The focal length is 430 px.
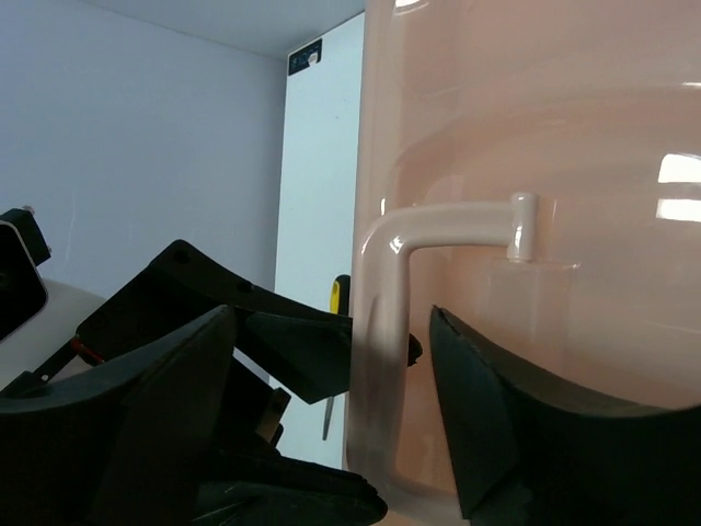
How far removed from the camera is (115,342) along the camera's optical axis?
168 mm

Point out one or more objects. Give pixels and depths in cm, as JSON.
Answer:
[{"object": "yellow-handled screwdriver", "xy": [341, 297], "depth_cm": 55.5}]

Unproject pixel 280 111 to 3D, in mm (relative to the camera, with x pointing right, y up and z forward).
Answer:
(-127, 287, 775)

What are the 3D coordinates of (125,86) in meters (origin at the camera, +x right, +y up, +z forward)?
(-0.338, 0.275, 0.636)

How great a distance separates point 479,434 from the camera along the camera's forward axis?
9.8cm

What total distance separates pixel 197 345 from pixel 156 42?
0.699 meters

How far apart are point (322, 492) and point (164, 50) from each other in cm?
72.8

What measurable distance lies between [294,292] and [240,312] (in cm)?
53.6

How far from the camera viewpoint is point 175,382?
99 millimetres

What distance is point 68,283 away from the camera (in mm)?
633

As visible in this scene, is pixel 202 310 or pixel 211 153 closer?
pixel 202 310

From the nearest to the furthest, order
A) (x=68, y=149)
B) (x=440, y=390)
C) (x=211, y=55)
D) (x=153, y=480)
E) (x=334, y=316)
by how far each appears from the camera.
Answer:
(x=153, y=480)
(x=440, y=390)
(x=334, y=316)
(x=68, y=149)
(x=211, y=55)

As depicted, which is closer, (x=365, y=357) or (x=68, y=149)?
(x=365, y=357)

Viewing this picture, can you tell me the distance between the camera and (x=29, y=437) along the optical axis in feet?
0.179

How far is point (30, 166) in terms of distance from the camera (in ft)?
1.927

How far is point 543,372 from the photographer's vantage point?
91mm

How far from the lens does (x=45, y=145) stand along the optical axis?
0.593 metres

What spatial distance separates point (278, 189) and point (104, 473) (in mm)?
752
